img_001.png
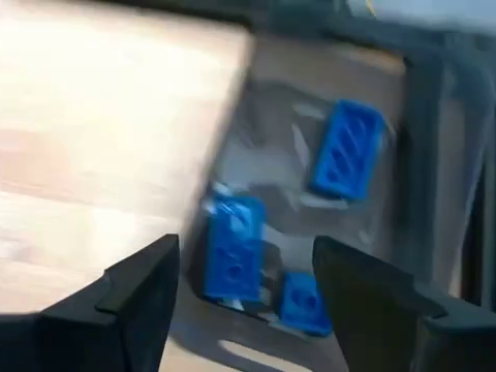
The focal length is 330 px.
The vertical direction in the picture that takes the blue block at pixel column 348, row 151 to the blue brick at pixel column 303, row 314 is down.
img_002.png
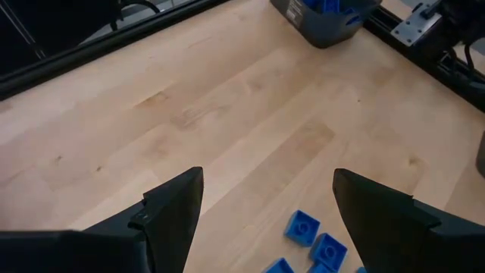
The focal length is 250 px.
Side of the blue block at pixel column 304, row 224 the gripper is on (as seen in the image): left
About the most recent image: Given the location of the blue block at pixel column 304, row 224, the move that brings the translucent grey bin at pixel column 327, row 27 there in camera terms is 3.0 inches left, 12.2 inches down and 5.5 inches back.
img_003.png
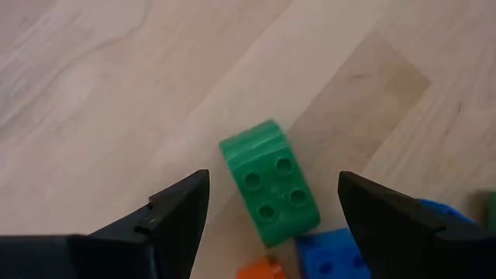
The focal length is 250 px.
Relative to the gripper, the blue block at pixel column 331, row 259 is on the right.
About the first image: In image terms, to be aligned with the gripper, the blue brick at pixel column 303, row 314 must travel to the left.
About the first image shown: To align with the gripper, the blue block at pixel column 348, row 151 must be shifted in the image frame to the left.
